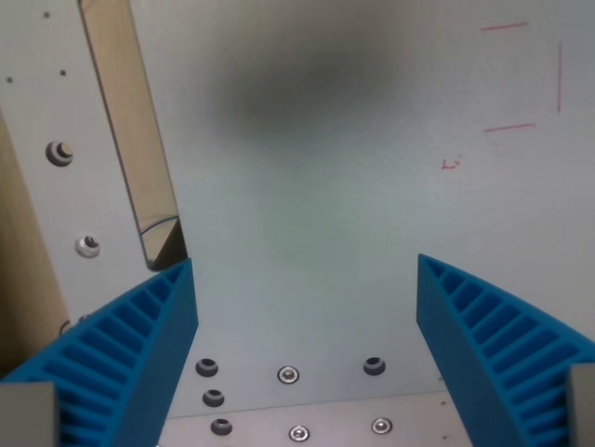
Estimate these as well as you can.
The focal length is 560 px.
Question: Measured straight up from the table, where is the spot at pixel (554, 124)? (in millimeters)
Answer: 0 millimeters

